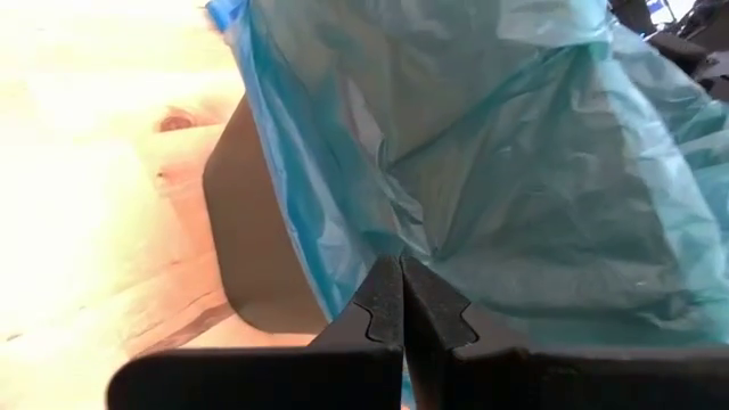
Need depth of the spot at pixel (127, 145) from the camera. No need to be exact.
About 23 cm.
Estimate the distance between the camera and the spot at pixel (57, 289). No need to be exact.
About 19 cm.
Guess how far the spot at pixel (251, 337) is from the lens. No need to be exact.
About 25 cm.
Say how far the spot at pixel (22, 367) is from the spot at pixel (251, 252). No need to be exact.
About 12 cm.
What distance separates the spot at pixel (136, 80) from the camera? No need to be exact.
About 25 cm.
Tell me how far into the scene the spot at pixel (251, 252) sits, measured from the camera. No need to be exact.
About 22 cm.
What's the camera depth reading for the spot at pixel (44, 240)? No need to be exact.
About 19 cm.
